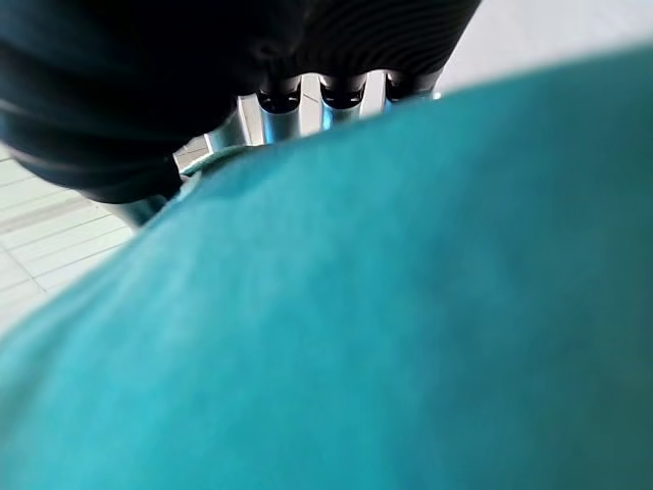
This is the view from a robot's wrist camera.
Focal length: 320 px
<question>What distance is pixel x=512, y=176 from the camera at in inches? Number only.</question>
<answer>2.5</answer>
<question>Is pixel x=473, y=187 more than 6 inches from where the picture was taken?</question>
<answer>No</answer>
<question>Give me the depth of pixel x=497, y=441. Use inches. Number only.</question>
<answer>1.8</answer>
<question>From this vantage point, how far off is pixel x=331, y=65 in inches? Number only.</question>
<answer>3.3</answer>
